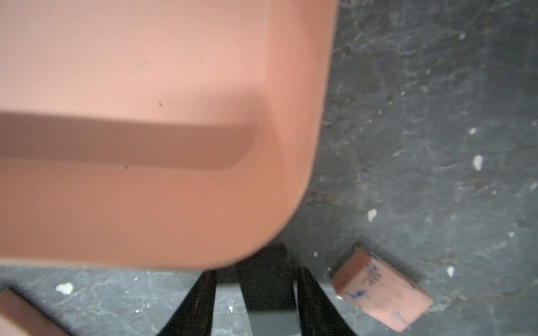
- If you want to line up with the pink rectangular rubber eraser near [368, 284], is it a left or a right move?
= right
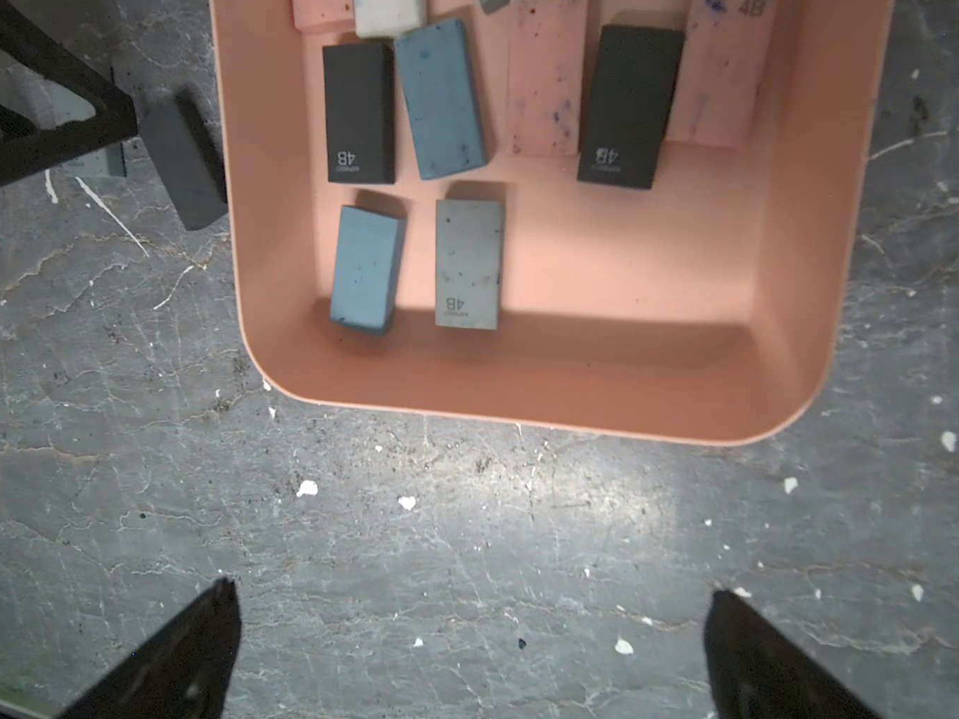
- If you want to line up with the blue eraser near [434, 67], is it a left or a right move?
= left
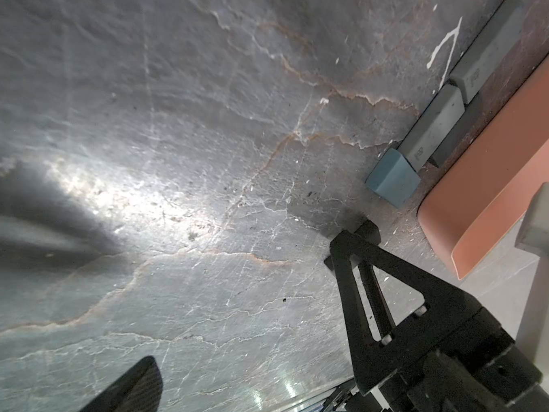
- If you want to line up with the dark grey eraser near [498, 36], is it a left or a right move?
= right
